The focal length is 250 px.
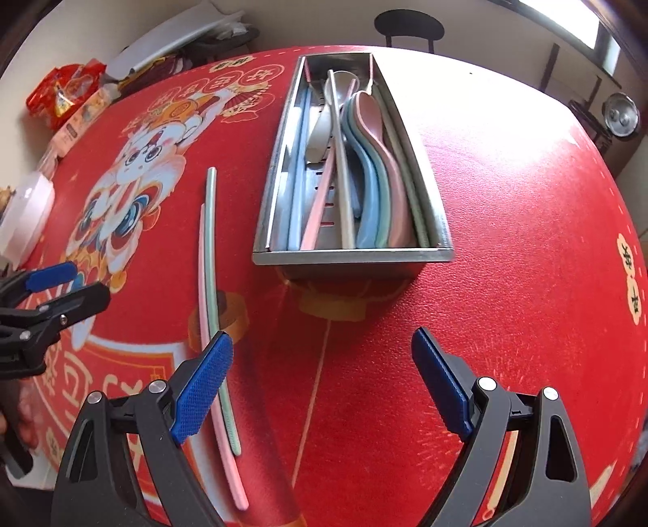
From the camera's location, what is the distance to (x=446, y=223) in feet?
0.369

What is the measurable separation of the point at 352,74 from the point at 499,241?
0.769 ft

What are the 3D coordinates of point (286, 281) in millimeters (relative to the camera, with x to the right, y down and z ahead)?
(-20, 7, 155)

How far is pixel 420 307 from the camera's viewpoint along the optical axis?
0.454 ft

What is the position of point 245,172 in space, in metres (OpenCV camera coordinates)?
(-0.064, -0.084, 0.199)

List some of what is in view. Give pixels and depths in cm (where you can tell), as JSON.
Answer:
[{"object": "green chopstick", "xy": [211, 243], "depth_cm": 16.8}, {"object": "pink chopstick", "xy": [203, 284], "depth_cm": 15.6}, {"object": "steel utensil tray", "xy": [352, 256], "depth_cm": 11.3}, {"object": "white bowl", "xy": [24, 211]}]

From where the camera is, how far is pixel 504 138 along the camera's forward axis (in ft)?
0.621

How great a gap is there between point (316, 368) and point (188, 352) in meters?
0.085

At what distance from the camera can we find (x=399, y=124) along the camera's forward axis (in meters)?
0.158

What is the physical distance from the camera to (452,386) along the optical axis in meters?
0.070

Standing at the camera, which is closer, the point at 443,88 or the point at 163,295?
the point at 163,295

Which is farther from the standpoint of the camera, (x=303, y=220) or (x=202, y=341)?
(x=303, y=220)

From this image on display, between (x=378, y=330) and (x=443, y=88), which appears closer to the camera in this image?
(x=378, y=330)

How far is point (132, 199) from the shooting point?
215 millimetres

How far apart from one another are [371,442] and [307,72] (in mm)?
361

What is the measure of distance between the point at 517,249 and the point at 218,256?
0.725 feet

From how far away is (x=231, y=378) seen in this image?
5.31 inches

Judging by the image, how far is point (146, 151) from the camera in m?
0.253
